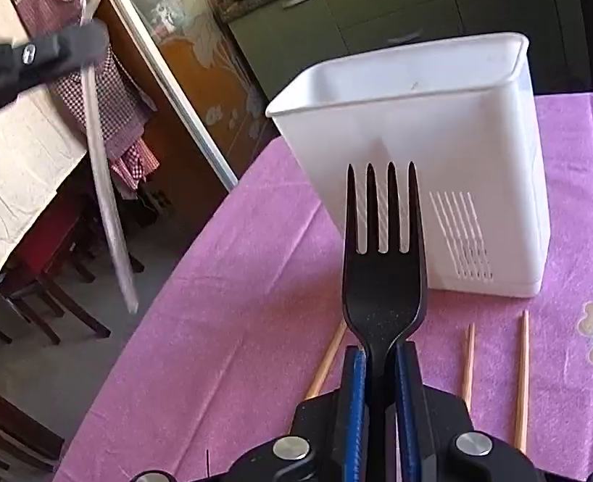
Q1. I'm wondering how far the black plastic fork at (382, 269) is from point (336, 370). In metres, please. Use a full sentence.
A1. A straight line from point (336, 370) to the black plastic fork at (382, 269) would be 0.173 m long.

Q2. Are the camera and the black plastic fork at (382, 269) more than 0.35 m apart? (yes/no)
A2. No.

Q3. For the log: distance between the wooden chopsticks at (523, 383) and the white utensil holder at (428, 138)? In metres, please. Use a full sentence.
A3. The wooden chopsticks at (523, 383) and the white utensil holder at (428, 138) sit about 0.147 m from each other.

